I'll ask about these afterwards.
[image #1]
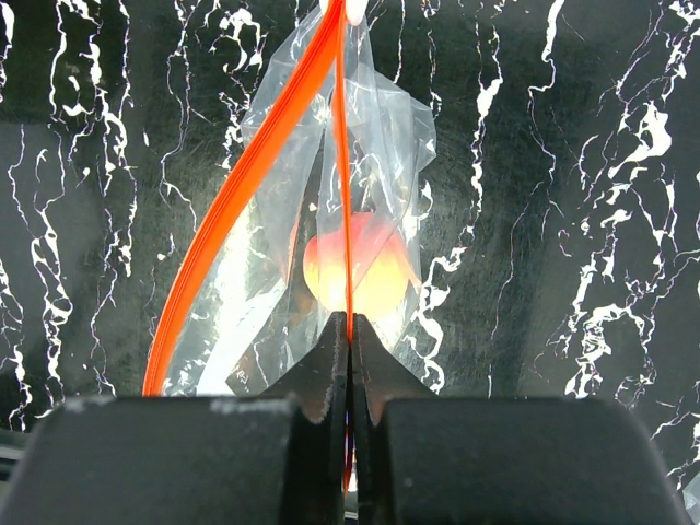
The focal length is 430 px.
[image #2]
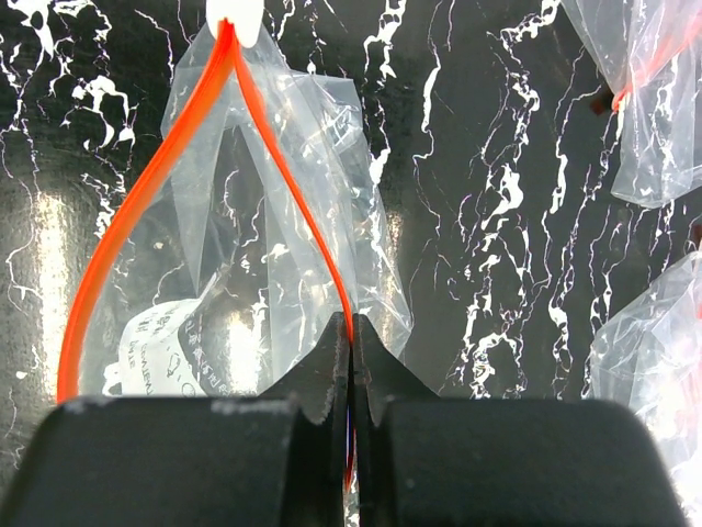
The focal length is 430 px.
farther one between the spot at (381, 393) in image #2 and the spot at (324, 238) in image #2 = the spot at (324, 238) in image #2
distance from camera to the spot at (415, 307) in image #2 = 371 mm
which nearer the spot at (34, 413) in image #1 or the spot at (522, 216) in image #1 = the spot at (522, 216) in image #1
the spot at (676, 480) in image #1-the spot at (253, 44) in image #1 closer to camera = the spot at (253, 44) in image #1
